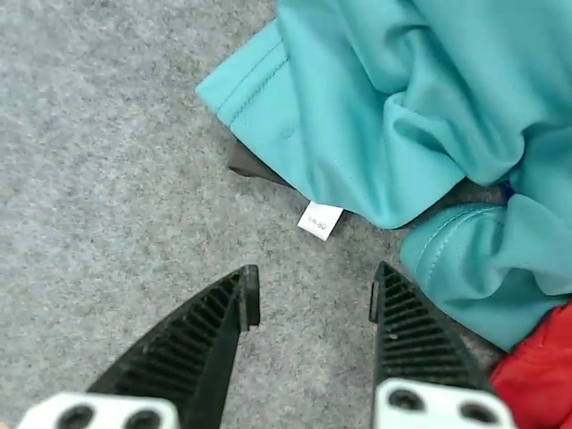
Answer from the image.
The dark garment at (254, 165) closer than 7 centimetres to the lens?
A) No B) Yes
A)
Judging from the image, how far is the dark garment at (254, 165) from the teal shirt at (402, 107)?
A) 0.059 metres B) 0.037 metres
A)
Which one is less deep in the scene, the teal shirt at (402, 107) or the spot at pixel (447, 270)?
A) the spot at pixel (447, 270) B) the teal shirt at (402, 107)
B)
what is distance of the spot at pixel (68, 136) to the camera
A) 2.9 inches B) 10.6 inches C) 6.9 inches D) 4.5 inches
C)
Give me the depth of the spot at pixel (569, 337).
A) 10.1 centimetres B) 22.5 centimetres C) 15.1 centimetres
C)
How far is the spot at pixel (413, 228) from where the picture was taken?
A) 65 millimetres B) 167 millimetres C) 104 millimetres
B)
